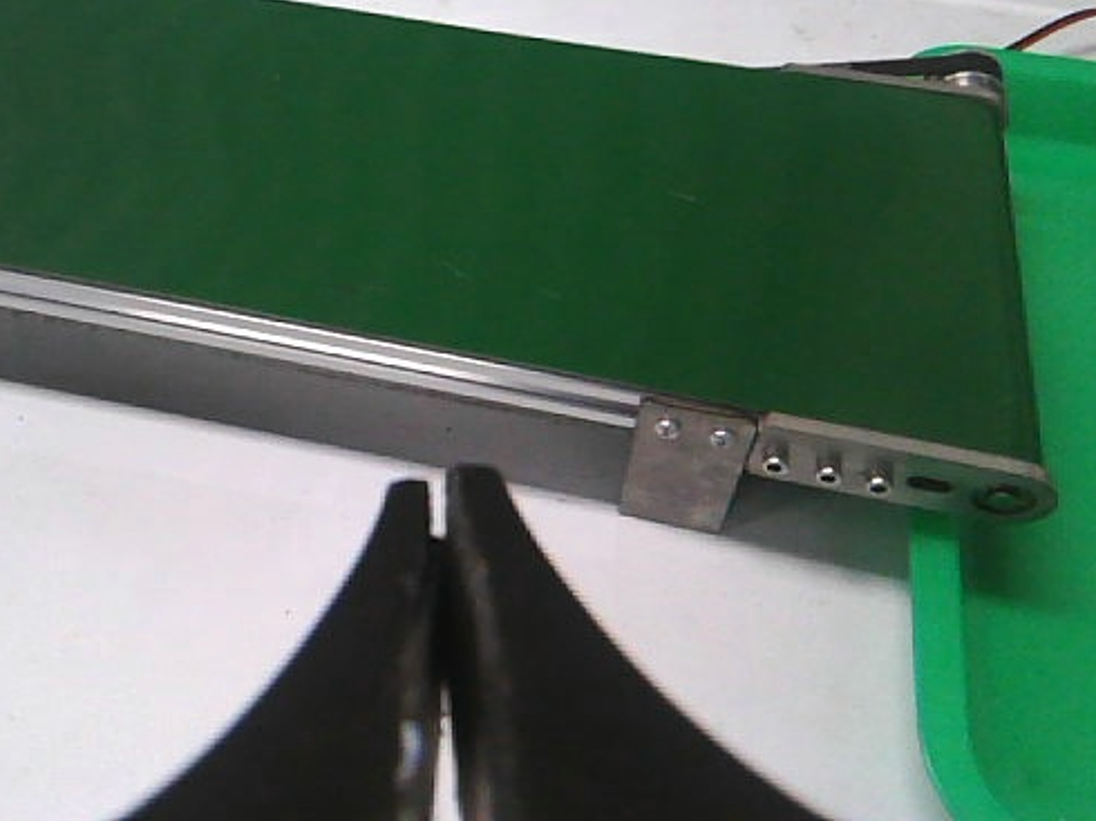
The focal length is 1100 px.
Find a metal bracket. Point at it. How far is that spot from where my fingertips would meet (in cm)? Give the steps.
Where the fingertips would meet: pixel (461, 560), depth ≈ 11.7 cm
Metal bracket: pixel (692, 446), depth ≈ 32.3 cm
Forward = object depth − fingertip depth = 32.3 − 11.7 = 20.6 cm
Right of the fingertips ≈ 7.3 cm
Down from the fingertips ≈ 2.3 cm
Straight-line distance = √(forward² + right² + down²) = √(20.6² + 7.3² + 2.3²) = 22.0 cm
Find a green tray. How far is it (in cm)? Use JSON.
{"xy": [1034, 618], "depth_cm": 34.1}
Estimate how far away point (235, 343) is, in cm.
34.1
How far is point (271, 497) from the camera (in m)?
0.37
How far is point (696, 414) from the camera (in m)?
0.32
